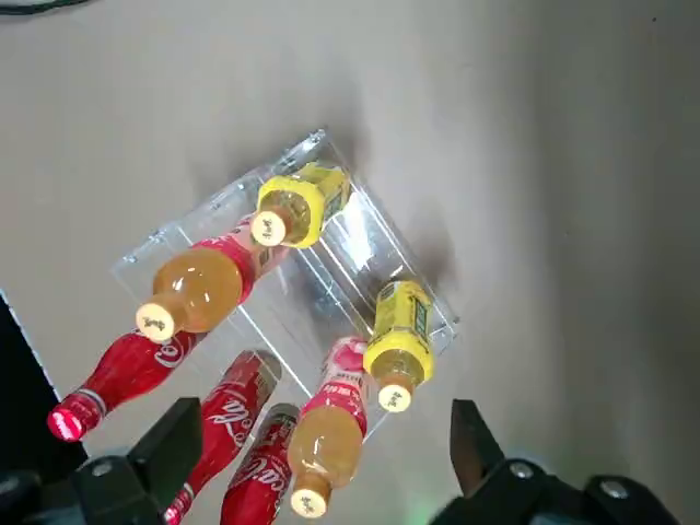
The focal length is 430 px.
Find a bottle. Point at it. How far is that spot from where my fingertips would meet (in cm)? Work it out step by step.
Where the fingertips would meet: at (329, 406), depth ≈ 15.6 cm
Bottle: at (329, 432), depth ≈ 37.0 cm
Forward = object depth − fingertip depth = 37.0 − 15.6 = 21.4 cm
Right of the fingertips ≈ -1.1 cm
Down from the fingertips ≈ 9.3 cm
Total distance = √(forward² + right² + down²) = √(21.4² + (-1.1)² + 9.3²) = 23.4 cm
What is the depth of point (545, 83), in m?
0.46
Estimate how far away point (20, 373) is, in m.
0.72
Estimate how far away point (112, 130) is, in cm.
56.5
